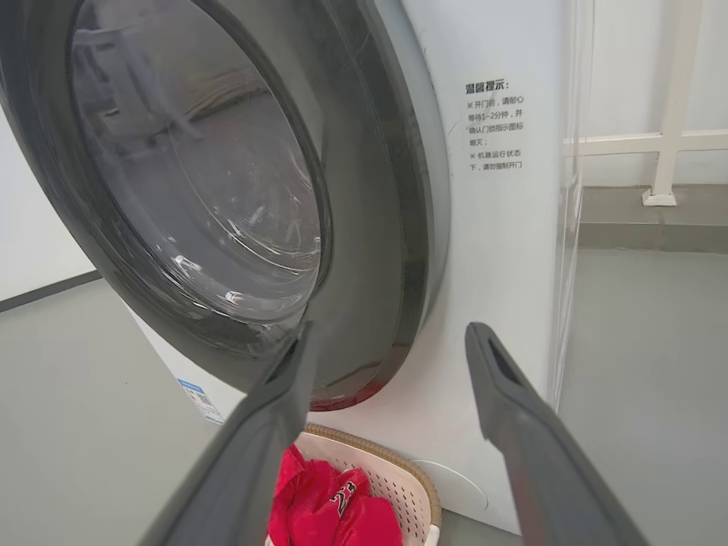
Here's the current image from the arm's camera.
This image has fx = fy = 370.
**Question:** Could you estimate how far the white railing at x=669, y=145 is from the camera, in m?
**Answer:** 0.822

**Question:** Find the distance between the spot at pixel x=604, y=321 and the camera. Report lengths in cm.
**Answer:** 71.0

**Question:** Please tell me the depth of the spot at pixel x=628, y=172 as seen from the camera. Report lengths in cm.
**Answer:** 93.7

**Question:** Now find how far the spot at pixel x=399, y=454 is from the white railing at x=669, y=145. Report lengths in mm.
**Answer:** 930

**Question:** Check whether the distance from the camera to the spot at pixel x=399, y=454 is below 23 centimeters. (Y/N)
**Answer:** N

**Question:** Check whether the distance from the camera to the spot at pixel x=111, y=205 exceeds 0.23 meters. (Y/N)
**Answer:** Y

